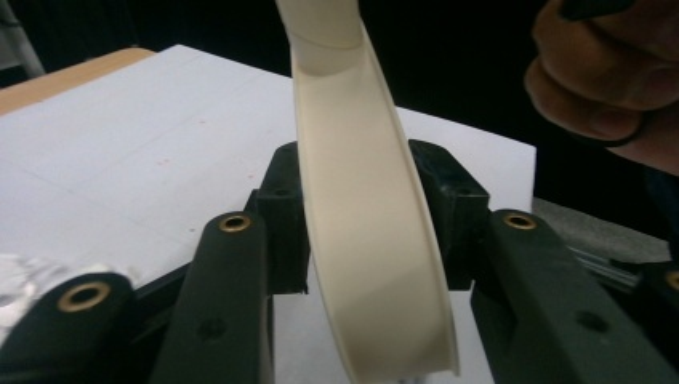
Question: nearer the camera? point column 165, row 79 or point column 465, row 242
Answer: point column 465, row 242

Question: Tell me how far into the scene point column 213, row 301 sits, measured from the camera. Write numbers in words.
Answer: two inches

Question: At what distance from the camera does point column 407, row 122 appear? Write numbers in words.
Answer: sixteen inches

Question: how far is point column 407, row 122 from point column 92, row 82 in real life
Write numbers in words.
Answer: fifteen inches

Question: i need the depth for point column 582, row 124
Write numbers in words.
Answer: five inches

Question: Please tell me whether point column 373, row 236 or point column 92, row 82 is farther from the camera.
Answer: point column 92, row 82

